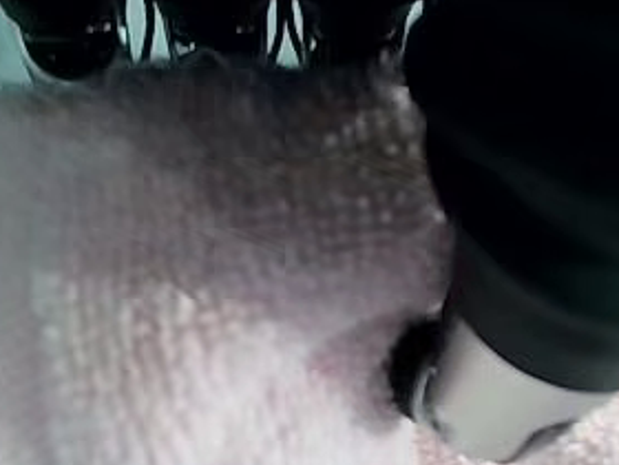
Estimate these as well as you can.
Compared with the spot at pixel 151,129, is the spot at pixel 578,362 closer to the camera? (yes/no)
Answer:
yes
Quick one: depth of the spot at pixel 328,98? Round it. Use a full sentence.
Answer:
The spot at pixel 328,98 lies at roughly 12 cm from the camera.
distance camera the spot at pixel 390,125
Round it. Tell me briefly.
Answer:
The depth of the spot at pixel 390,125 is 12 cm.
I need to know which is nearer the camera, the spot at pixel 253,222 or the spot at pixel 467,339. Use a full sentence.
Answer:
Between the spot at pixel 253,222 and the spot at pixel 467,339, the one that comes first in depth is the spot at pixel 467,339.
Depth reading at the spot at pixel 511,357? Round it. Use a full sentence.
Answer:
The distance from the camera to the spot at pixel 511,357 is 9 cm.
